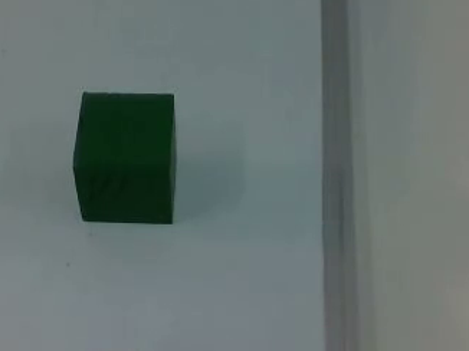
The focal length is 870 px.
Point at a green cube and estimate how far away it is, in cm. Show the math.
Position in the image: (127, 133)
Opposite edges: (124, 94), (124, 222)
Apparent size = 222 - 94 = 128 px
True size ≈ 6.8 cm
Depth = focal length * true size / apparent size = 870 * 6.8 / 128 = 46.2 cm
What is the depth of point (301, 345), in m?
0.419
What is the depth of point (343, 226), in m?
0.464
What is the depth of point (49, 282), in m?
0.446
